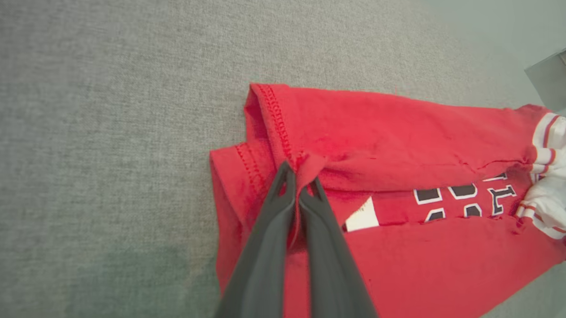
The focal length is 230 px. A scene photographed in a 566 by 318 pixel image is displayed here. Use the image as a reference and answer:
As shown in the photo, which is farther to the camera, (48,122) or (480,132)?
(480,132)

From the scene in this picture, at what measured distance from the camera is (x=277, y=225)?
73 millimetres

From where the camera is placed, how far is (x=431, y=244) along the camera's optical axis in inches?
6.29

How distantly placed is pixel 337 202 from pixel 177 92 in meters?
0.108

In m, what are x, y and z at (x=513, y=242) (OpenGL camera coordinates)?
(0.211, -0.077, -0.198)

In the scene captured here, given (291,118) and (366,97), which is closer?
(291,118)

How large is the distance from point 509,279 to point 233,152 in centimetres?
25.7

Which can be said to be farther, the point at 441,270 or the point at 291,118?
the point at 441,270

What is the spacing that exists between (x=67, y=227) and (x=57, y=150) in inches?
1.25

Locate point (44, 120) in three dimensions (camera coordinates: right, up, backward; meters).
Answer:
(-0.099, 0.016, -0.094)

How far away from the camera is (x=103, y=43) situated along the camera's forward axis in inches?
4.38

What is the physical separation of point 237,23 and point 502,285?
0.961 feet

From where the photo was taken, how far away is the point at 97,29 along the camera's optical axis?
0.112 m

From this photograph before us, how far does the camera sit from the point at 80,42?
0.351 ft

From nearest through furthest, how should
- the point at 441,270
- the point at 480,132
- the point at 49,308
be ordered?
the point at 49,308, the point at 441,270, the point at 480,132

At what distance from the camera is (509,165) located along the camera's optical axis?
219 millimetres

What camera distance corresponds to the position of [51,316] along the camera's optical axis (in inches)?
3.17

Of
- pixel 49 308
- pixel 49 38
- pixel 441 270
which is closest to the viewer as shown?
pixel 49 308

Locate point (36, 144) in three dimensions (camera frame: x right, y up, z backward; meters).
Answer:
(-0.100, 0.006, -0.091)

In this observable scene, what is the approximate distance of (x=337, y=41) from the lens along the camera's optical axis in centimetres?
18.2

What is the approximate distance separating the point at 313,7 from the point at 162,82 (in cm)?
13.9

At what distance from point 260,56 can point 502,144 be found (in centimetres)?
24.9

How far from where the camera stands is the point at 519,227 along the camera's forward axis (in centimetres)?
20.8
